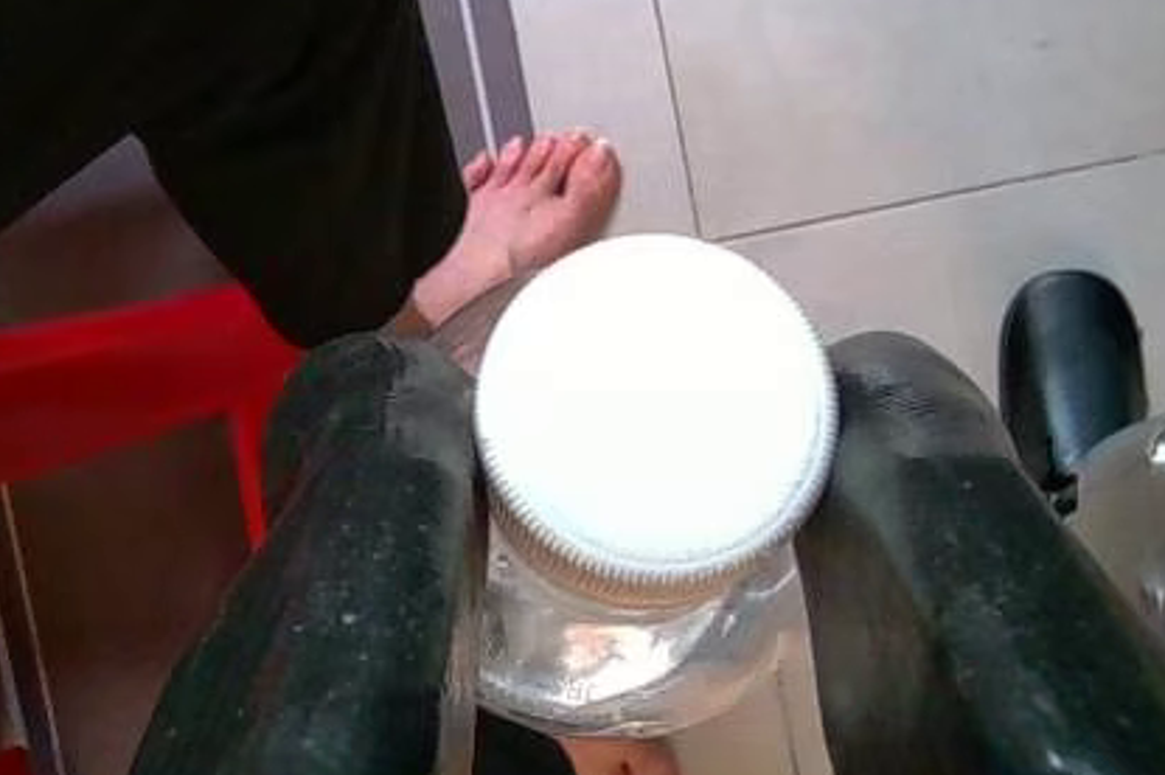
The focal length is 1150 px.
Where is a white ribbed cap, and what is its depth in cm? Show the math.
Pixel: (655, 388)
Edges: (630, 240), (682, 601)
Span in pixels = sqrt((682 - 630)^2 + (601 - 240)^2) = 365 px
True span: about 2.8 cm
Depth = focal length * true span / span in pixels = 1150 * 2.8 / 365 = 8.8 cm
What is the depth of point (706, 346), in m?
0.087
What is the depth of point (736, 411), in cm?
8.5
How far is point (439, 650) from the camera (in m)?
0.062
